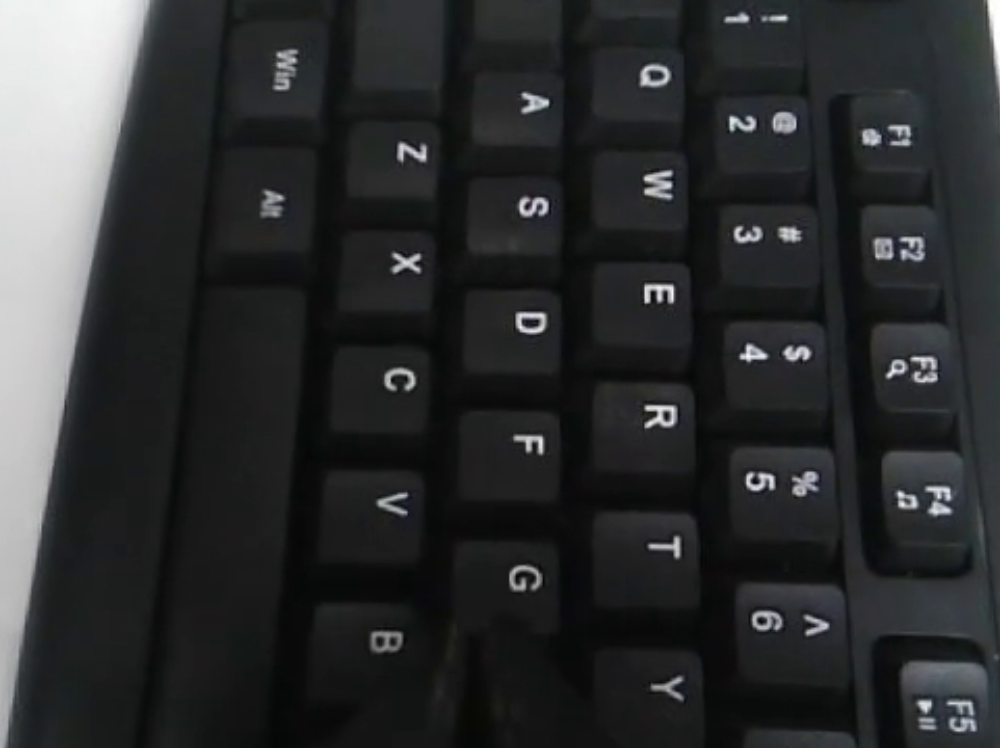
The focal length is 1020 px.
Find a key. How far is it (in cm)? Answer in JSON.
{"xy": [277, 61], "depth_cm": 16.5}
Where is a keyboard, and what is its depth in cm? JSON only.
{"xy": [591, 321], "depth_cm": 15.0}
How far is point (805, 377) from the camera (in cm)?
14.6
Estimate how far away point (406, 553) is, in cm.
14.1
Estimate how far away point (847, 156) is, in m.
0.156
